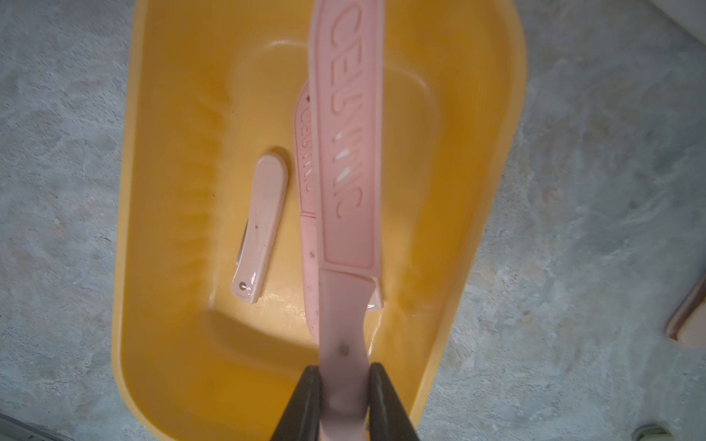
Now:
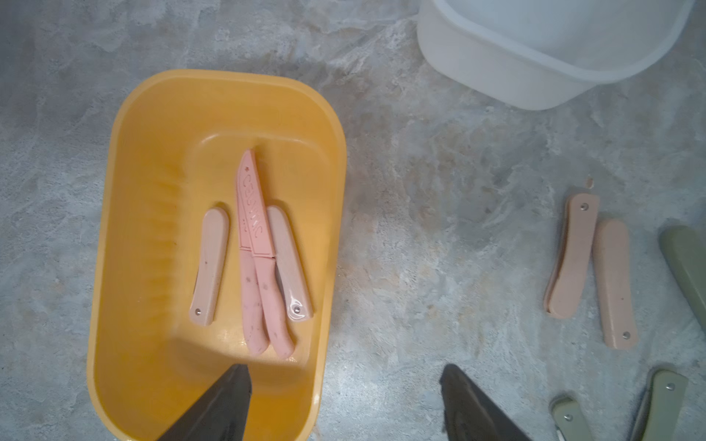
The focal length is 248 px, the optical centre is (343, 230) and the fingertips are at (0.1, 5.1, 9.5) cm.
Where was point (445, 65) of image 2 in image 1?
out of view
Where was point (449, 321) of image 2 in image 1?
[546, 331]
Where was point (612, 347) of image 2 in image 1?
out of view
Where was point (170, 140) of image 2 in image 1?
[214, 42]
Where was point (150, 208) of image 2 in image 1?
[186, 144]
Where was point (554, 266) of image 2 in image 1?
[695, 285]
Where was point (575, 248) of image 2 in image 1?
out of view
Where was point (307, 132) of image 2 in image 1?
[417, 57]
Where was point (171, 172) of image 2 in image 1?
[213, 91]
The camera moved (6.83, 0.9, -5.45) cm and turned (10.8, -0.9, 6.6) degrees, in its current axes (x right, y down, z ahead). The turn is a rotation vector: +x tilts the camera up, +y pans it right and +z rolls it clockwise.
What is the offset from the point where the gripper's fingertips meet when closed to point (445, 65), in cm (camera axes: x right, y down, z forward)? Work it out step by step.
In image 1: out of view, so can't triangulate
Depth by eye ≈ 20.5 cm
Right of the camera ≈ 8.4 cm
Down from the camera ≈ -12.8 cm
From the fingertips = (right, down, depth) - fingertips = (8.4, -12.8, 20.5) - (0.1, 5.1, 9.5) = (8.3, -17.9, 11.0) cm
Would closing now pinch that exact spot? no
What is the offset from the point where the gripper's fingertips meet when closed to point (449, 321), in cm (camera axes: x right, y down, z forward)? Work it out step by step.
In image 1: (546, 331)
Lens distortion: small
With the camera's turn undone = (546, 331) rotated by (-10.8, 0.9, -6.6) degrees = (586, 364)
Disparity in x = 586 - 449 = 137 px
Pixels from centre = 586 - 343 = 243 px
Depth = (focal length · move right - pixels from centre · move ahead) / disparity = (248 · 6.83 - 243 · (-5.45)) / 137 = (1693.84 - (-1324.35)) / 137 = 3018.19 / 137 = 22.0 cm
Right of the camera ≈ 9.4 cm
Down from the camera ≈ 7.5 cm
From the fingertips = (right, down, depth) - fingertips = (9.4, 7.5, 22.0) - (0.1, 5.1, 9.5) = (9.3, 2.4, 12.5) cm
Would closing now pinch that exact spot? no
